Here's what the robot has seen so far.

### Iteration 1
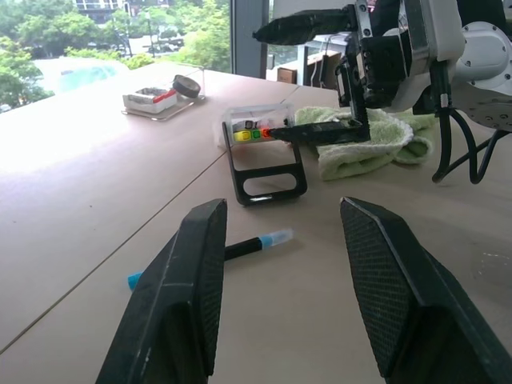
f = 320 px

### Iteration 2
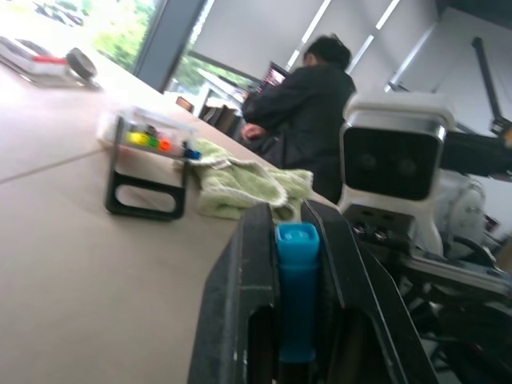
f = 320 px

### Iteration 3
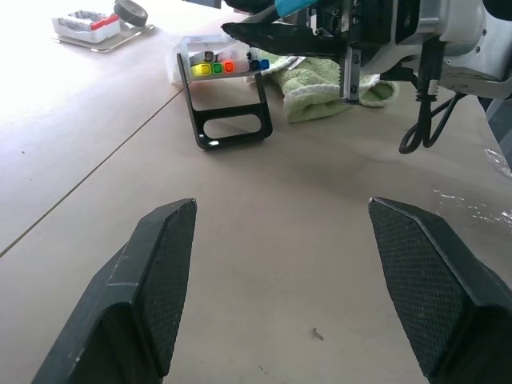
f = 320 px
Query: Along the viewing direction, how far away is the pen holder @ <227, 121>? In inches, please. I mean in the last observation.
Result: Roughly 12.6 inches.
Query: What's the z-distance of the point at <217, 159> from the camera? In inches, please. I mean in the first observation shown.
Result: Maybe 15.5 inches.
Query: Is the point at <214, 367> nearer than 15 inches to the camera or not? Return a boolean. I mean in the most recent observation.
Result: True
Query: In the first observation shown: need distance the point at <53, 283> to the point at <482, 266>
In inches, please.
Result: Somewhere around 13.6 inches.
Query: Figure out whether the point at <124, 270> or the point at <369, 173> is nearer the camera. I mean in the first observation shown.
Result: The point at <124, 270> is closest.
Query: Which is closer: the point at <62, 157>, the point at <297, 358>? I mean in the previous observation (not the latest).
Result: The point at <297, 358> sits closer.
